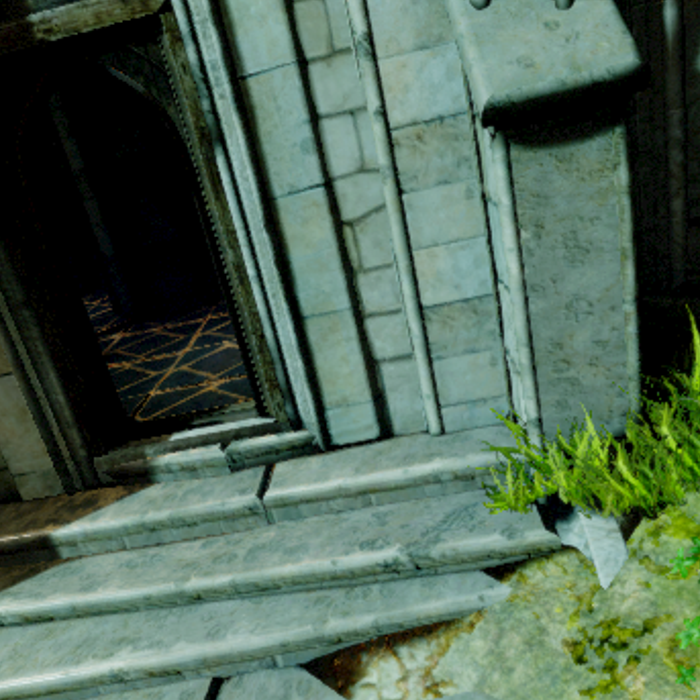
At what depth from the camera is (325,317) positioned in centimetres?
398

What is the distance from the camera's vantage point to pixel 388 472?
12.7 ft

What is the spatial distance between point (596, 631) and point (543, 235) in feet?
5.96

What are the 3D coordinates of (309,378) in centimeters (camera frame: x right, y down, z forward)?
(-26, 19, 407)

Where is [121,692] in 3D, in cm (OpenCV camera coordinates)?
(-120, 180, 333)

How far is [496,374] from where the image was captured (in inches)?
160

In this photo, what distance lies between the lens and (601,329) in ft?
10.7

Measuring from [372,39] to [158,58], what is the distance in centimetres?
121

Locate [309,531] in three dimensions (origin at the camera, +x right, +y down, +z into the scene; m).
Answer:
(-0.24, 1.07, 3.80)

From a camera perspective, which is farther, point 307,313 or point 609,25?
point 307,313

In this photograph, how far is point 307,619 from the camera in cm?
333

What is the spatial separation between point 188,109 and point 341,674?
3094 mm

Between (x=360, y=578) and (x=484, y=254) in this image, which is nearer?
(x=360, y=578)

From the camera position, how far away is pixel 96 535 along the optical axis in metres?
4.04

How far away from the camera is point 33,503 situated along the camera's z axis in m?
4.52

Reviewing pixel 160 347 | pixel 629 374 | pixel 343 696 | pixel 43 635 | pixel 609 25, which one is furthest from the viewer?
pixel 160 347

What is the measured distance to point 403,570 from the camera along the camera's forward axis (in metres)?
3.43

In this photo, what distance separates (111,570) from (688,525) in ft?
10.4

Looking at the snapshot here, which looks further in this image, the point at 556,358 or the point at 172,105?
the point at 172,105

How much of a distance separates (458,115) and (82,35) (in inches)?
81.6

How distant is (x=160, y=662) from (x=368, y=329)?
218 centimetres

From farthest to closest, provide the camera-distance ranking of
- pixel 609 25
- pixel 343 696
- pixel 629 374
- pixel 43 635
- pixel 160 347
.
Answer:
1. pixel 160 347
2. pixel 43 635
3. pixel 629 374
4. pixel 343 696
5. pixel 609 25

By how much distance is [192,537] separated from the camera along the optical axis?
13.2 ft
